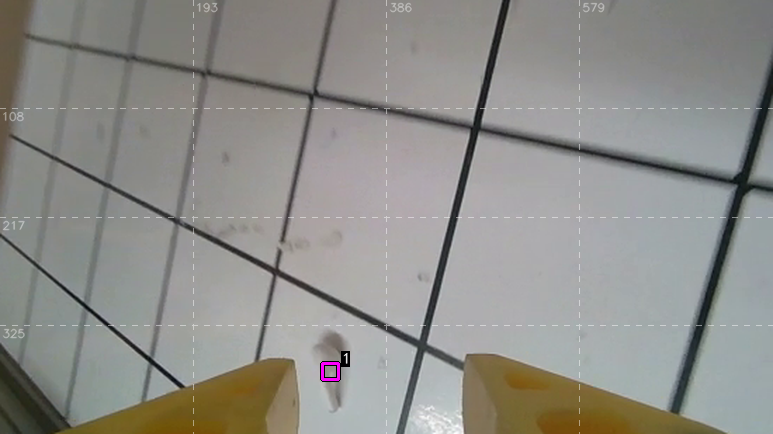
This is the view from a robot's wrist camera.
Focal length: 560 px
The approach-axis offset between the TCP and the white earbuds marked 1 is 14.0 centimeters.
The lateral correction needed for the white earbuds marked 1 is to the left.
